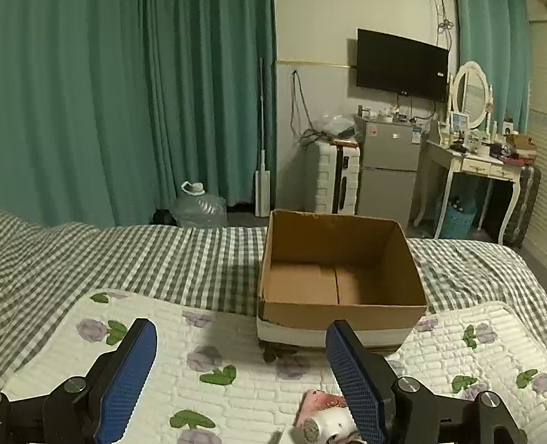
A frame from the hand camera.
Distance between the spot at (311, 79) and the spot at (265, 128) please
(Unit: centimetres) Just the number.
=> 49.3
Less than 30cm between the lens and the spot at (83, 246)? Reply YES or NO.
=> NO
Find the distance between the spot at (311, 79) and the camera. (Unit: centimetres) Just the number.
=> 197.3
